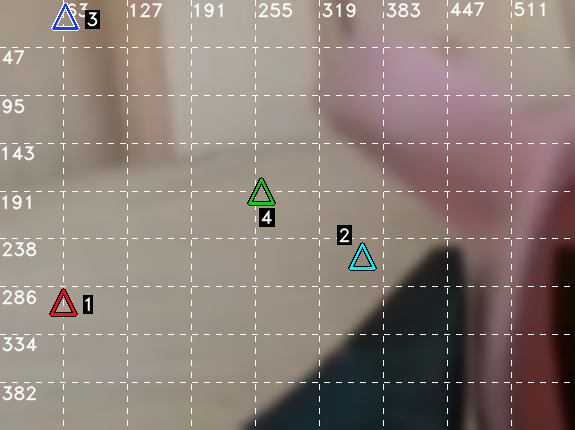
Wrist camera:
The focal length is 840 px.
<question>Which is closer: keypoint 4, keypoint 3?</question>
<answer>keypoint 4</answer>
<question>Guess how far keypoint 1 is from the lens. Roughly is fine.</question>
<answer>approx. 195 millimeters</answer>
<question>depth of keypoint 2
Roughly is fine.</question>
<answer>approx. 186 millimeters</answer>
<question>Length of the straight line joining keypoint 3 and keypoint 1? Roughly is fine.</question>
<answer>approx. 95 millimeters</answer>
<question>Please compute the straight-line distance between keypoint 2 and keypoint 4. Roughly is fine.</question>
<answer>approx. 27 millimeters</answer>
